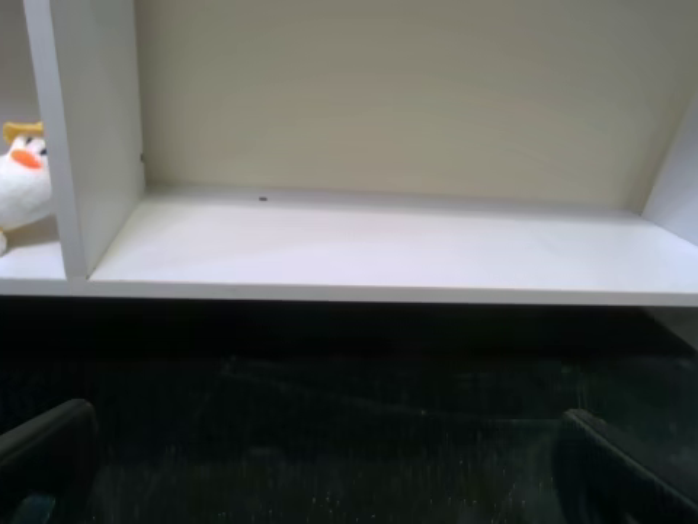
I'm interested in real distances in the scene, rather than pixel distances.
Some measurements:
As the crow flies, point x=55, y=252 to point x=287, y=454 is 20 centimeters.
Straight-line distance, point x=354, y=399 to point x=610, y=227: 32 centimeters.
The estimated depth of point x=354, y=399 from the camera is 36 centimeters.
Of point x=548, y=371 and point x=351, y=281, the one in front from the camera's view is point x=351, y=281.
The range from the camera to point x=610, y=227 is 49 centimeters.
